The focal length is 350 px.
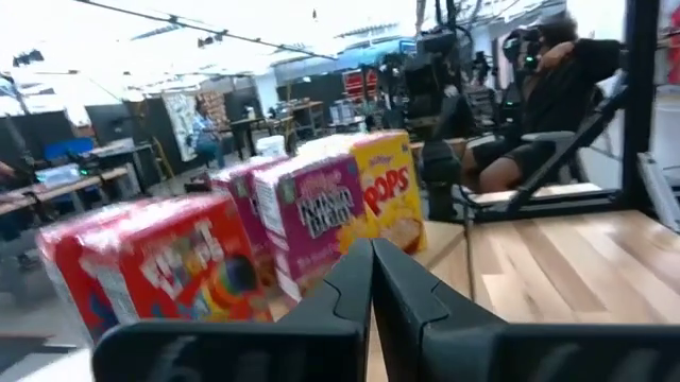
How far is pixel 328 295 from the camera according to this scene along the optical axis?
67 millimetres

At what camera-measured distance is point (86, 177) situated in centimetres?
320.9

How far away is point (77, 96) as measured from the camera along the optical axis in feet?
13.26

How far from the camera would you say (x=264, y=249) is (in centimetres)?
30.3

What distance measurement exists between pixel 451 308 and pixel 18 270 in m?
3.72

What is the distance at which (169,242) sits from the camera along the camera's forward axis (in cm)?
18.2

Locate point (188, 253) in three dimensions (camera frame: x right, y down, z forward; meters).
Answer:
(-0.085, 0.033, 0.191)

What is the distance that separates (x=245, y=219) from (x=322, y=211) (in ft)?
0.24

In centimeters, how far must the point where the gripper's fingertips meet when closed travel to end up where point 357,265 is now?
2.8

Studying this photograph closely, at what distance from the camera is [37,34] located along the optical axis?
3.65 m

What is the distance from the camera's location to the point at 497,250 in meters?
0.61

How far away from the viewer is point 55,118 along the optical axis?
3589mm

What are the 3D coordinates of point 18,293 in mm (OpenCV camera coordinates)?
(-2539, 781, 2677)

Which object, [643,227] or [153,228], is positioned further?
[643,227]

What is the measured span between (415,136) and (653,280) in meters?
0.38

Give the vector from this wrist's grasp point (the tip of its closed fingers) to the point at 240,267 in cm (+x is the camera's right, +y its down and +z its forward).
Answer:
(-7.4, 2.8, 10.8)

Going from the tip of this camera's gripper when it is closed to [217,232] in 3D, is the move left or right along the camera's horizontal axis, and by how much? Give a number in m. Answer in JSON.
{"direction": "left", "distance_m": 0.084}

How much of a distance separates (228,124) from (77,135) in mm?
1881

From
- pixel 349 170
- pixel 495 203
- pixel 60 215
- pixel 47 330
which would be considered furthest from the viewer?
pixel 60 215

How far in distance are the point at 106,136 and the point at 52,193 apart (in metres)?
1.32

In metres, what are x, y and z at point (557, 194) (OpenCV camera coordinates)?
(0.482, 0.002, 0.765)

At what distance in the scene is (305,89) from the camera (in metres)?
5.09

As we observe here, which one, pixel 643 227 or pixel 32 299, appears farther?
pixel 32 299

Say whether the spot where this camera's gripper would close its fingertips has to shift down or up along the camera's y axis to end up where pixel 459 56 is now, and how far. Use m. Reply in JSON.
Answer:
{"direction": "up", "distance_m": 0.228}

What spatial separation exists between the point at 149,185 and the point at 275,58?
95.85 inches

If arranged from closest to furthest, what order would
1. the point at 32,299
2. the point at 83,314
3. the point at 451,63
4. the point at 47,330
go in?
the point at 83,314, the point at 451,63, the point at 47,330, the point at 32,299

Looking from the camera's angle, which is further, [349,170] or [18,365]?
[18,365]
